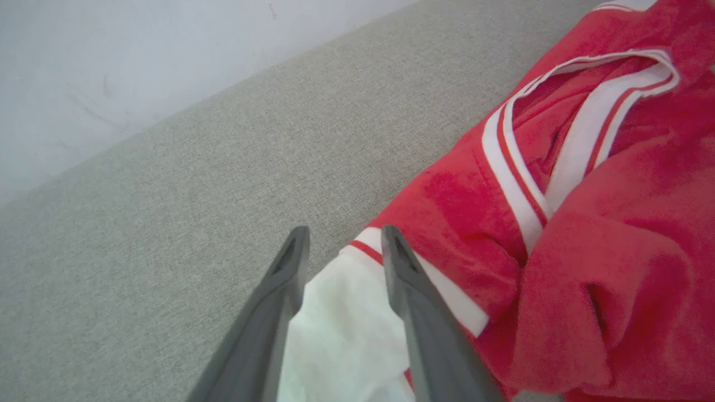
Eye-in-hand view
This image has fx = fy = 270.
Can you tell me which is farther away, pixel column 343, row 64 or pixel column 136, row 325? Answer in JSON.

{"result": "pixel column 343, row 64"}

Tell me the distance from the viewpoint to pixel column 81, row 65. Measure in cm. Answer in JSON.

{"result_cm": 29.0}

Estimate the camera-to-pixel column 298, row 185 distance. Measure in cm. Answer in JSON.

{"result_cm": 18.6}

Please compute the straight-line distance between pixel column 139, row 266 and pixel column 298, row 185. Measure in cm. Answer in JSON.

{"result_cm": 11.1}

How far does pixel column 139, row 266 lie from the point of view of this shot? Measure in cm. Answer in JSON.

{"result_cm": 17.1}

